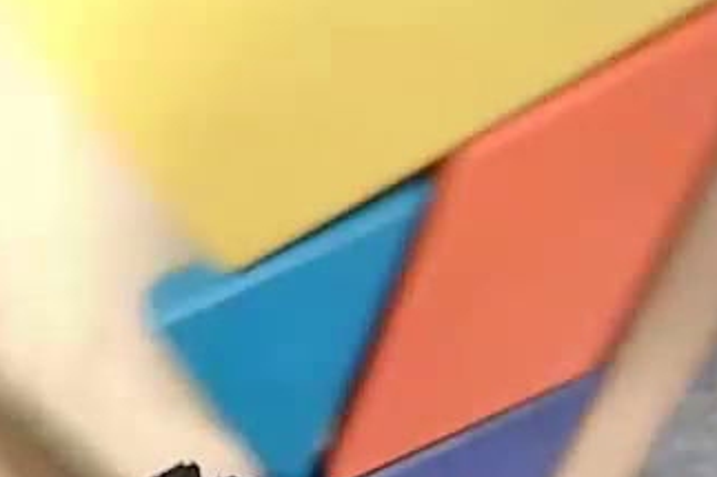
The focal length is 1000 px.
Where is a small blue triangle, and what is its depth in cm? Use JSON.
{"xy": [283, 333], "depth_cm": 11.4}
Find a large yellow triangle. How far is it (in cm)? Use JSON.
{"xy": [283, 12], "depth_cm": 9.4}
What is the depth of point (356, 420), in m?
0.122
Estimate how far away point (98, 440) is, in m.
0.131
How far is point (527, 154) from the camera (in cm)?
10.3
